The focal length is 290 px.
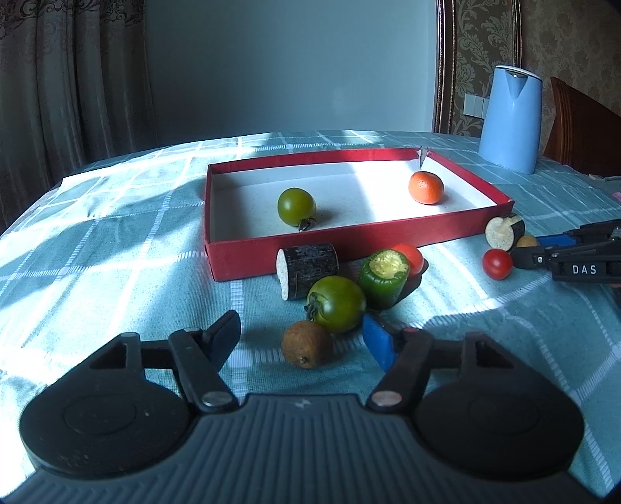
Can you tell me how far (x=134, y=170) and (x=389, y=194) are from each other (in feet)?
1.427

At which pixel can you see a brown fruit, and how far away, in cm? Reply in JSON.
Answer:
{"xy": [306, 343], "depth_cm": 13.6}

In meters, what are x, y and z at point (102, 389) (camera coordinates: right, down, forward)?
(-0.051, 0.036, 0.054)

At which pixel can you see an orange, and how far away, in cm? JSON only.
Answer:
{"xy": [425, 187], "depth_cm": 30.1}

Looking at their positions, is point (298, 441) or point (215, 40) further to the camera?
point (215, 40)

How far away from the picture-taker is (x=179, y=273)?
210 mm

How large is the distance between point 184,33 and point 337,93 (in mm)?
715

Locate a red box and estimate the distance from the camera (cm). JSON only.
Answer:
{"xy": [271, 254], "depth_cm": 20.1}

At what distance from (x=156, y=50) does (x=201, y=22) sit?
0.792 feet

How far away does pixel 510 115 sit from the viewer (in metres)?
0.447

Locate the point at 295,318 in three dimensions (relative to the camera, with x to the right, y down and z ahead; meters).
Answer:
(-0.005, 0.045, 0.179)

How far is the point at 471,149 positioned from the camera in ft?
1.947

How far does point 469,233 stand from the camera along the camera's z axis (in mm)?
252

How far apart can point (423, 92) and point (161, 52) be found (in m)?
1.139

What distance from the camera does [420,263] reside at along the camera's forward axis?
0.204m

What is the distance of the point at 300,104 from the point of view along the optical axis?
107.6 centimetres

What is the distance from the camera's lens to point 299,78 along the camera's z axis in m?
1.020

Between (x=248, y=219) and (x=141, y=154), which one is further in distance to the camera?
(x=141, y=154)

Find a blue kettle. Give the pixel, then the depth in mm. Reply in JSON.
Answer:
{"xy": [510, 118], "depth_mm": 451}

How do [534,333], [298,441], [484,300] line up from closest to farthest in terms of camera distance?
[298,441], [534,333], [484,300]

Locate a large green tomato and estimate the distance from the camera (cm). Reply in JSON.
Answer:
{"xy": [336, 304], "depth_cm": 15.5}

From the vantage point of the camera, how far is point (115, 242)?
0.823ft
